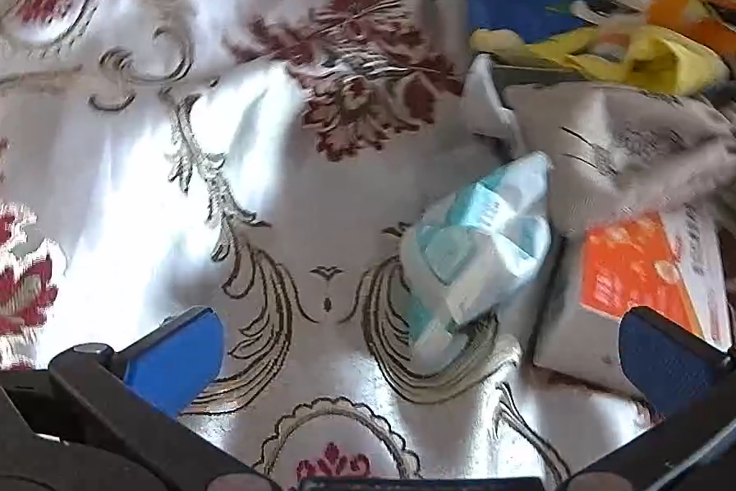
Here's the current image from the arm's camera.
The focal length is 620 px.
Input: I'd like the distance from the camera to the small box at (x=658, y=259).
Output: Roughly 25.8 centimeters from the viewpoint.
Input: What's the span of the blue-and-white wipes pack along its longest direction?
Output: Approximately 8.3 centimeters.
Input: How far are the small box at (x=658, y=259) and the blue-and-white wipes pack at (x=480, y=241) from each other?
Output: I'd say 10.2 centimeters.
